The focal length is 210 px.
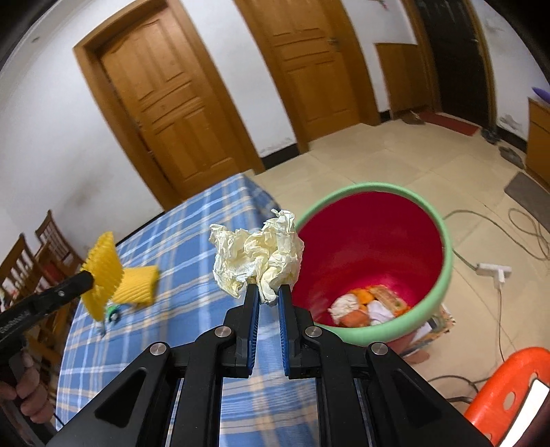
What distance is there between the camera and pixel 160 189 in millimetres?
1694

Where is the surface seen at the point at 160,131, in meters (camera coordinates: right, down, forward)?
(-1.012, -0.956, 1.593)

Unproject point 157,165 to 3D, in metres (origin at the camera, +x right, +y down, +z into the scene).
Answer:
(-1.096, -0.676, 1.785)

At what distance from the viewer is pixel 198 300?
24.7cm

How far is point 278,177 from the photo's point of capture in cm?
164.9

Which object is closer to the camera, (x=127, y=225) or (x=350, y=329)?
(x=350, y=329)

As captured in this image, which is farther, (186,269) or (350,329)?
(186,269)

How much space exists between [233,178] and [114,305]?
377 millimetres

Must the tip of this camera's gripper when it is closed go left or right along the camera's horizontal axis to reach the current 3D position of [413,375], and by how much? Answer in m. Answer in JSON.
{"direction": "right", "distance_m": 0.047}

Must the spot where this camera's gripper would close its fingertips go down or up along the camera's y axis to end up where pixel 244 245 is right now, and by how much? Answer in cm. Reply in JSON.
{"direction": "up", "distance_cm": 3.0}

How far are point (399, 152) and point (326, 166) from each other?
602 millimetres

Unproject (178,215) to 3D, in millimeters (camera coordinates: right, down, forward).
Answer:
(-213, -47, 462)

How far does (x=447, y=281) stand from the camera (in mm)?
153

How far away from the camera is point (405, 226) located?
28.7 centimetres

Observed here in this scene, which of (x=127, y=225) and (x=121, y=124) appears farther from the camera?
(x=127, y=225)

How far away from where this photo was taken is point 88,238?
5.434ft

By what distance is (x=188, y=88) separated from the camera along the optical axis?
4.613 ft

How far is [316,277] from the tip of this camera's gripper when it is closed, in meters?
0.28

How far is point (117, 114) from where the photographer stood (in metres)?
1.21

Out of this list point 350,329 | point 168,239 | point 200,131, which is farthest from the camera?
point 200,131

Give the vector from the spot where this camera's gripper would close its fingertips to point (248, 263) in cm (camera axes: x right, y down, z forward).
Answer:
(-1.5, -1.9, 0.3)

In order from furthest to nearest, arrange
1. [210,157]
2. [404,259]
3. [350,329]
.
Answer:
[210,157], [404,259], [350,329]

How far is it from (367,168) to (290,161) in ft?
2.33

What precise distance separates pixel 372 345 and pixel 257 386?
5.03 inches

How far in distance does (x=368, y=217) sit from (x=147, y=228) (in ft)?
1.69

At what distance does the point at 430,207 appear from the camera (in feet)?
0.71

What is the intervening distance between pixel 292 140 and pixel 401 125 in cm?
115.4
